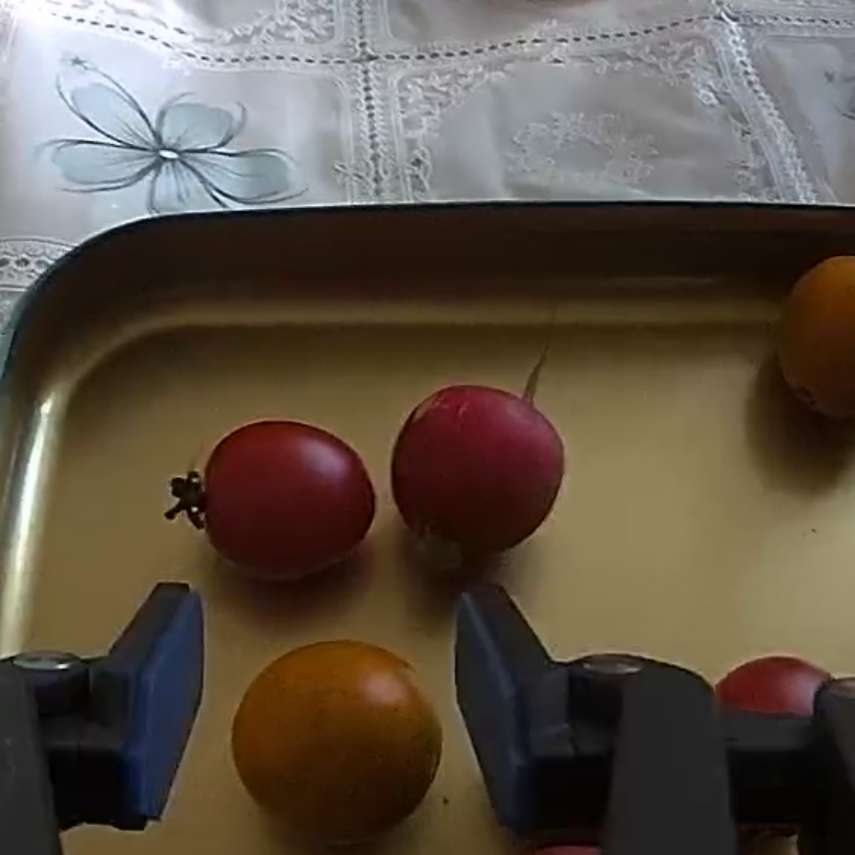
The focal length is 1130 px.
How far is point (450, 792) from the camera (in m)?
0.219
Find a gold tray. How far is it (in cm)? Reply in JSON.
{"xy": [25, 391], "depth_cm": 27.0}
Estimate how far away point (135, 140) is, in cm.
35.0
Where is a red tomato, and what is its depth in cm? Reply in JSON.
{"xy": [290, 501], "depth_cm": 23.6}
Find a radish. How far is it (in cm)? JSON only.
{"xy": [475, 470], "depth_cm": 23.3}
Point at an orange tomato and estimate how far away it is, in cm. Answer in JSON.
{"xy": [338, 740], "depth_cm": 19.5}
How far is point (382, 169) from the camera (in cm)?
36.1
